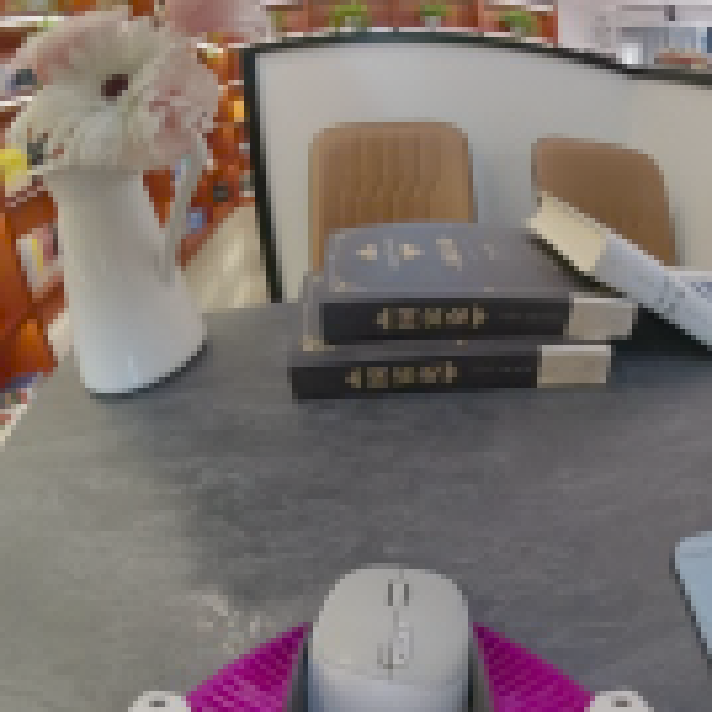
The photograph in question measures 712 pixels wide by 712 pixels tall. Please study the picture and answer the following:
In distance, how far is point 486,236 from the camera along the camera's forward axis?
413mm

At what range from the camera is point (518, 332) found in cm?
32.2

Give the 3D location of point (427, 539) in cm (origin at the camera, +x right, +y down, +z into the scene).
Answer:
(3.6, 9.2, 22.1)

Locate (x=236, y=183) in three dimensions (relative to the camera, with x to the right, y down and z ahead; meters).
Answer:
(-1.217, -1.813, 4.436)

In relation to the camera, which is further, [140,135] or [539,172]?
[539,172]

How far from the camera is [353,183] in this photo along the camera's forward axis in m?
1.131

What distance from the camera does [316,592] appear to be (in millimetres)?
199

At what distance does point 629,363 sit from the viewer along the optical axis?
1.138 feet

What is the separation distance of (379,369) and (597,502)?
0.165 meters

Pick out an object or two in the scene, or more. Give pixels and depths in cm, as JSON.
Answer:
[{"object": "stacked books", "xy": [464, 321], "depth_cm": 31.8}, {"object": "mouse", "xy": [390, 698], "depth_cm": 9.9}, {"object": "table", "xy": [108, 523], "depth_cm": 24.3}]

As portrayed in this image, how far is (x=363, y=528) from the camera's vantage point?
23.0cm

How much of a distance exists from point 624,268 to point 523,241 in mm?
117

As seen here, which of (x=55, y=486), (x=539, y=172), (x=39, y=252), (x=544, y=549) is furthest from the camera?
(x=39, y=252)

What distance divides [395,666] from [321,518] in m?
0.137

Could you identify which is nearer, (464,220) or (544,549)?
(544,549)

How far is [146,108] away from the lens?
0.234 meters

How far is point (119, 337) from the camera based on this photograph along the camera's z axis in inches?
13.58
